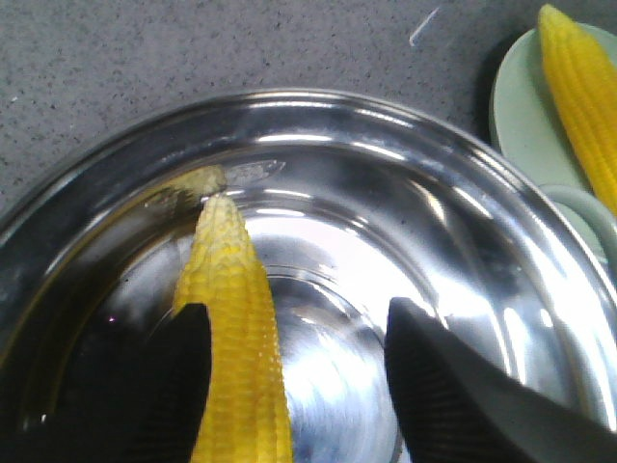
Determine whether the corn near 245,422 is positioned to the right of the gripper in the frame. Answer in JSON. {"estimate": false}
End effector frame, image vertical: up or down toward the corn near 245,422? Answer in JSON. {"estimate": "down"}
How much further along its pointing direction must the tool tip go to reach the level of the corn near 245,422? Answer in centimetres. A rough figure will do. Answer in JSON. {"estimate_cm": 3}
